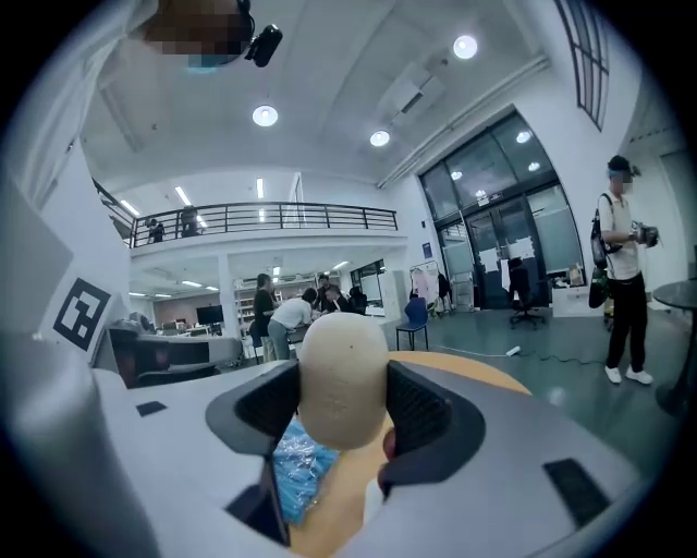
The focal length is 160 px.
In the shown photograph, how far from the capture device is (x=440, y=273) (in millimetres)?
3772

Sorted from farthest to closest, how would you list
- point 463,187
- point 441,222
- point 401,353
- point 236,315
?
point 441,222 → point 463,187 → point 236,315 → point 401,353

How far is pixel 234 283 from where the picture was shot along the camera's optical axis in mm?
3255

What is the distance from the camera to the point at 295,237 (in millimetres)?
3539

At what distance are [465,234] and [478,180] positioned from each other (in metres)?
1.414

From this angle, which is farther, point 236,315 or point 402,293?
point 402,293

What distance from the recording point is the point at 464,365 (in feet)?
1.725

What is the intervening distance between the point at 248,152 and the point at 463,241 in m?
6.020

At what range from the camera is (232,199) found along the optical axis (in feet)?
15.207

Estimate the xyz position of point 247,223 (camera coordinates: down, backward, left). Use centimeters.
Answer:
(-136.6, -349.4, 239.9)

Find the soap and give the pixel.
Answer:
(342, 373)

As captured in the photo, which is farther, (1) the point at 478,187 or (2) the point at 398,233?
(2) the point at 398,233

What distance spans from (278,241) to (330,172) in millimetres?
2779

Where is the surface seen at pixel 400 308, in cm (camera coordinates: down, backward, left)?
(88.5, -498.8, -164.6)

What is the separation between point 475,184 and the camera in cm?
310.3

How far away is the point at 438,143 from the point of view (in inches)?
126.62

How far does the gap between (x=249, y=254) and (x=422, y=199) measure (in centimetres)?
477.1

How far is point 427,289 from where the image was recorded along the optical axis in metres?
4.330
